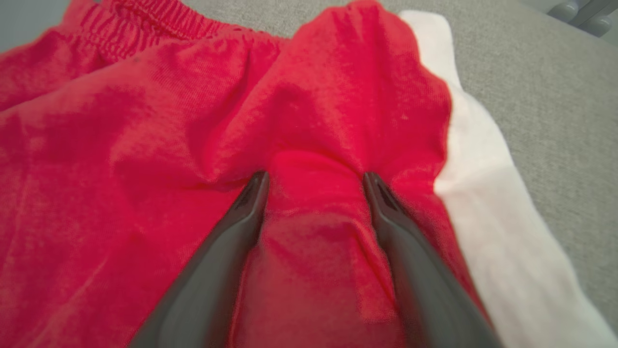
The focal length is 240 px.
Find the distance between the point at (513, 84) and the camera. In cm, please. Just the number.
11.0
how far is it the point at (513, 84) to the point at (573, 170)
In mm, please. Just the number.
46
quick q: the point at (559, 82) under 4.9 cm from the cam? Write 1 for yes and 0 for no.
0
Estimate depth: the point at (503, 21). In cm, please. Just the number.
12.9
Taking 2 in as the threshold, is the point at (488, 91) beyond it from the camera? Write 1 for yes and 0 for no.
1
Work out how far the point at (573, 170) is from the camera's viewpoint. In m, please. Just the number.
0.095
